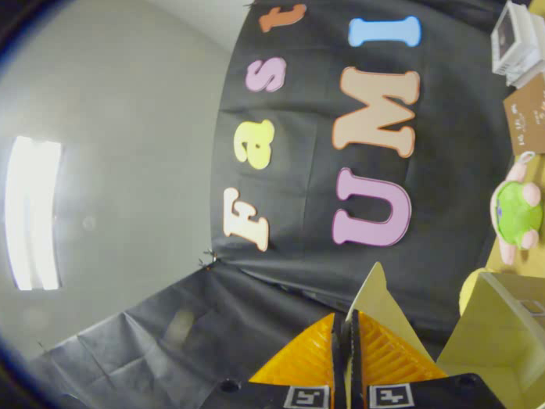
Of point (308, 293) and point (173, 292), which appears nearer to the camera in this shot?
point (308, 293)

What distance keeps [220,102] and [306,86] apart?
525 mm

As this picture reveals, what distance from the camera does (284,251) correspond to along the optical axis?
47.14 inches

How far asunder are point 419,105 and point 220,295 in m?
1.318

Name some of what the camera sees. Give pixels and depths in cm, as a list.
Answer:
- brown book (539,115): 24.8 cm

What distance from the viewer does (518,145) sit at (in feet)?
1.281

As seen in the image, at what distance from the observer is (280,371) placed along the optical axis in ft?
0.257

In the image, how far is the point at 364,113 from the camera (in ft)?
2.785

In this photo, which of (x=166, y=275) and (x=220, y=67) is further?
(x=166, y=275)

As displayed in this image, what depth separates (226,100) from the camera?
1.231 m

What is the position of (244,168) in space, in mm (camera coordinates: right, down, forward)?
(-143, -198, 1240)

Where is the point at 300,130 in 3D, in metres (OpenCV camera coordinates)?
(0.102, -0.347, 1.016)

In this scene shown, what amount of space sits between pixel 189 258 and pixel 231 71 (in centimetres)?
126.8

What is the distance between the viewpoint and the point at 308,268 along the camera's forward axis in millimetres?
1117

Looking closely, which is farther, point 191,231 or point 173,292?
point 191,231

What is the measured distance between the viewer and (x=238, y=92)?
3.850ft

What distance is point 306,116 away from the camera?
988 millimetres

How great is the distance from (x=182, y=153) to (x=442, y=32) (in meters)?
1.473
